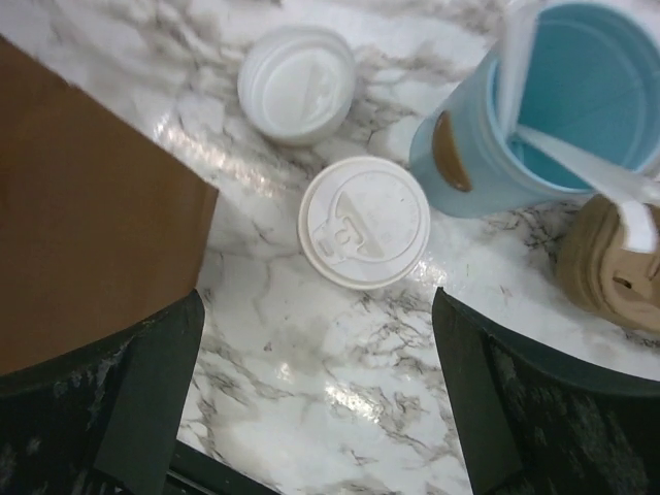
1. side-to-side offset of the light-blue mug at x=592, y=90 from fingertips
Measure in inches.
right by 7.1 in
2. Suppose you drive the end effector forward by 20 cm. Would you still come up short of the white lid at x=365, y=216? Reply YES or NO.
NO
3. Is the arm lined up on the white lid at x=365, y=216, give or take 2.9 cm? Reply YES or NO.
NO
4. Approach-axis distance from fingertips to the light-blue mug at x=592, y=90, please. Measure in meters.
0.171 m
